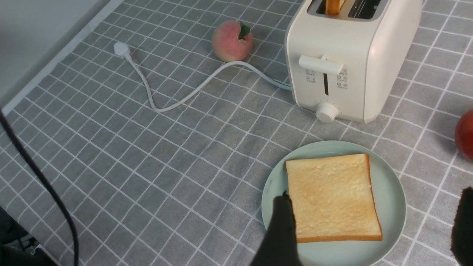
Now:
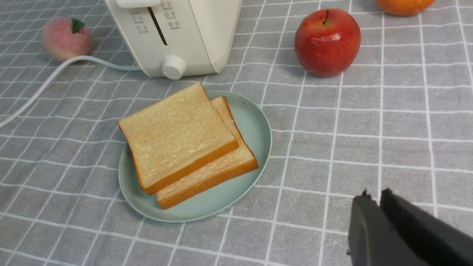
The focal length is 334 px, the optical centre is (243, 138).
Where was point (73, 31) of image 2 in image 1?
[239, 38]
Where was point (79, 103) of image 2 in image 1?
[233, 108]
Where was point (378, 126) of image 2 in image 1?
out of view
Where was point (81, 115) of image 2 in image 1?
[234, 121]
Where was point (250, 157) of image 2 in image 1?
[378, 231]
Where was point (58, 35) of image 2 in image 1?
[227, 41]
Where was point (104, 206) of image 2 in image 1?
[245, 220]
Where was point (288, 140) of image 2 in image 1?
[420, 223]
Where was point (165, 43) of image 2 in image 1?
[327, 93]
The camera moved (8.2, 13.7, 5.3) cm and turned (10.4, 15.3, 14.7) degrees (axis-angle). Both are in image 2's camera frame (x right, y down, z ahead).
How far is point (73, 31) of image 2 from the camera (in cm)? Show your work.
In image 1: (239, 38)
Lens distortion: small
Corrected for the turn = (239, 38) rotated by (-10.4, -15.3, -14.7) degrees = (132, 114)
Parallax in y = 114 - 31 = 83 px
Pixels from centre = 114 - 138 = -24 px
Depth = (focal length * move down - pixels from centre * move ahead) / parallax = (334 * 13.7 - (-24) * 5.3) / 83 = (4575.8 - (-127.2)) / 83 = 4703 / 83 = 56.7 cm
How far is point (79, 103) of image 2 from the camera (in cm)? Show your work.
In image 1: (233, 108)
Lens distortion: small
Corrected for the turn = (233, 108) rotated by (-10.4, -15.3, -14.7) degrees = (142, 184)
Parallax in y = 184 - 103 = 81 px
Pixels from centre = 184 - 138 = 46 px
Depth = (focal length * move down - pixels from centre * move ahead) / parallax = (334 * 13.7 - 46 * 5.3) / 81 = (4575.8 - 243.8) / 81 = 4332 / 81 = 53.5 cm
